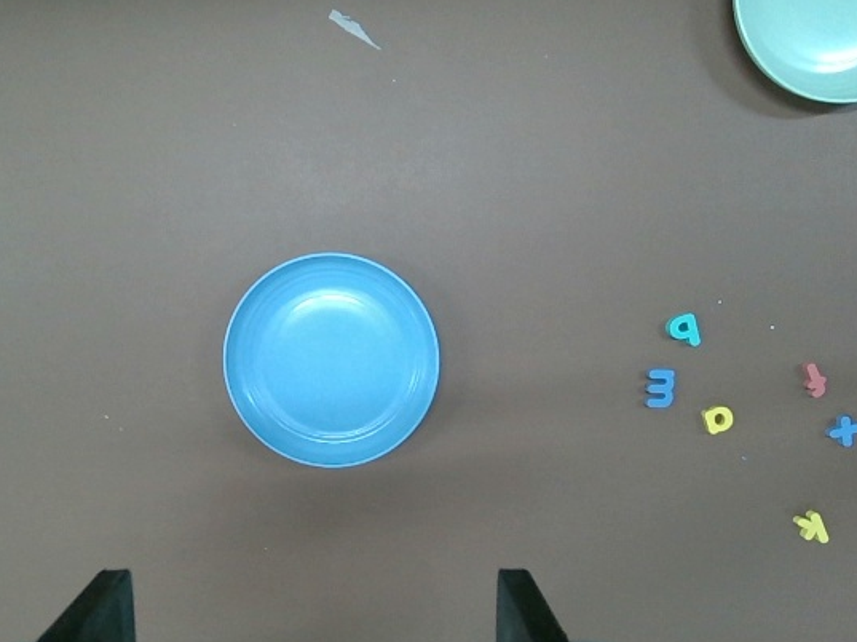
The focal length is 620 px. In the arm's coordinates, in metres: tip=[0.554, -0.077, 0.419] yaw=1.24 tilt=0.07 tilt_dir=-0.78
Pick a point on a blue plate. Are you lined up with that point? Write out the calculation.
Blue plate: at (331, 350)
Spot straight below the gripper: (359, 349)
Offset right in the image ≈ -0.026 m
Offset up in the image ≈ -0.001 m
Image right, in the arm's axes = (cos(yaw), sin(yaw)) = (cos(1.24), sin(1.24)) = (0.325, 0.946)
Image up, in the arm's axes = (-sin(yaw), cos(yaw)) = (-0.946, 0.325)
Move = offset right × image right + offset up × image up = -0.026 × (0.325, 0.946) + (-0.001) × (-0.946, 0.325) = (-0.008, -0.025) m
Goal = tip + move = (0.554, -0.077) + (-0.008, -0.025) = (0.546, -0.102) m
Distance to move = √((-0.008)² + (-0.025)²) = 0.026 m
Lined up (within 0.02 m)? 0.026 ≥ 0.02, so no
